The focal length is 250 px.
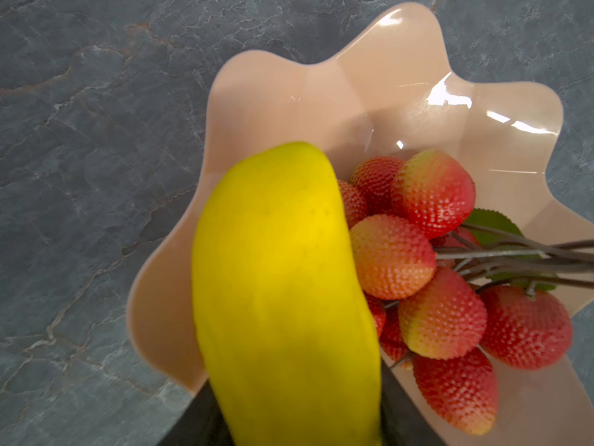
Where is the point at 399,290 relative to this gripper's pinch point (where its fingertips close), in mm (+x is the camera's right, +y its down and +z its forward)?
(43, -24, 9)

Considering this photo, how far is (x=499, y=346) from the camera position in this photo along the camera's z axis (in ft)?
0.403

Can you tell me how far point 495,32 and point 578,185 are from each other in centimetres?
16.0

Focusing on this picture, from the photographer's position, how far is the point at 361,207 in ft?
0.420

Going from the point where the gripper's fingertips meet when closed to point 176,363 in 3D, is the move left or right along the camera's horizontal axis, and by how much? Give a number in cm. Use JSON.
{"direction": "left", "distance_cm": 4.6}

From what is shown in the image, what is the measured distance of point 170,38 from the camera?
0.162 metres

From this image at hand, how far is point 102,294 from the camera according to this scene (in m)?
0.146

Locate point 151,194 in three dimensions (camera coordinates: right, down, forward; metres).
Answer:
(-0.090, -0.017, 0.154)

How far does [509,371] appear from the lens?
0.531 ft

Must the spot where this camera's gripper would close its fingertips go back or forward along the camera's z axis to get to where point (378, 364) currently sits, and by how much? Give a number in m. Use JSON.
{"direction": "back", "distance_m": 0.032}

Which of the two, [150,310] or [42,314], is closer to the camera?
[150,310]

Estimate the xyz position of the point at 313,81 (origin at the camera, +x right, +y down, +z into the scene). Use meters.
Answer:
(0.008, -0.069, 0.129)

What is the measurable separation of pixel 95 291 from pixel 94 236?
0.098 ft

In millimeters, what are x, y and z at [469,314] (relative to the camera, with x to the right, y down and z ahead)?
(74, 36, 108)

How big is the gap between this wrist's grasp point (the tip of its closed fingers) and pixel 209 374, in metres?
0.043

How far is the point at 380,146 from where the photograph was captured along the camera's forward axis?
16.9 centimetres

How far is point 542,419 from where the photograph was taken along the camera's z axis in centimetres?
14.6

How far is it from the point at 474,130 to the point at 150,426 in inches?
10.34

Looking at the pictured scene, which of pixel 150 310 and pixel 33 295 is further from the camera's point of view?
pixel 33 295

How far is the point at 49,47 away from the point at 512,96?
0.901 feet

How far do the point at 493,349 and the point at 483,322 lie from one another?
27 mm

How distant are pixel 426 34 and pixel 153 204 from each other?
17.8 centimetres

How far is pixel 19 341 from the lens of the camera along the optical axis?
0.135 metres

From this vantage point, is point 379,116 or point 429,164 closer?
point 429,164

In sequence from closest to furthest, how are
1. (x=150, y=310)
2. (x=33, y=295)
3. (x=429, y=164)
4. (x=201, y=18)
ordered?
(x=150, y=310) → (x=429, y=164) → (x=33, y=295) → (x=201, y=18)

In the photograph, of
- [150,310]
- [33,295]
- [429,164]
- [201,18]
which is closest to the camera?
[150,310]

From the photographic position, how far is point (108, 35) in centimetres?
15.3
